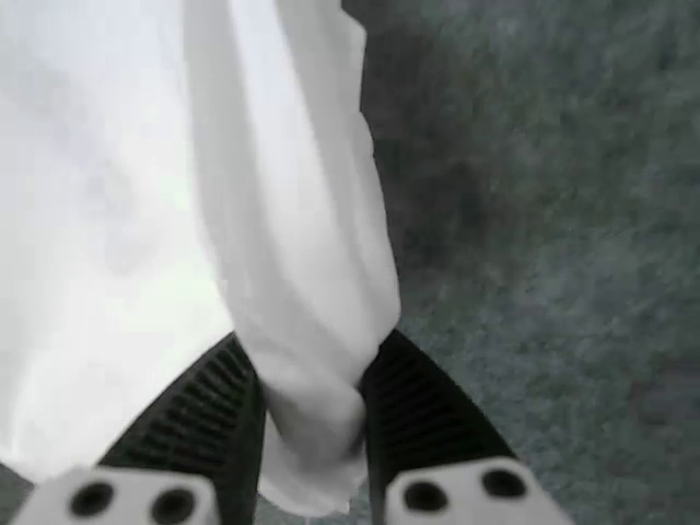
Depth-wise, which is further back, the point at (81, 500) or the white shirt at (132, 219)?

the white shirt at (132, 219)

What's the z-distance of the point at (545, 111) from the camera?

5.0 inches

Could you estimate how far the point at (617, 150) is from the camera?

5.1 inches

Depth to the point at (666, 361), please.

5.7 inches

Which has the larger depth value, the point at (473, 325) or the point at (388, 339)?

the point at (473, 325)

what depth is the point at (617, 313) at

5.6 inches

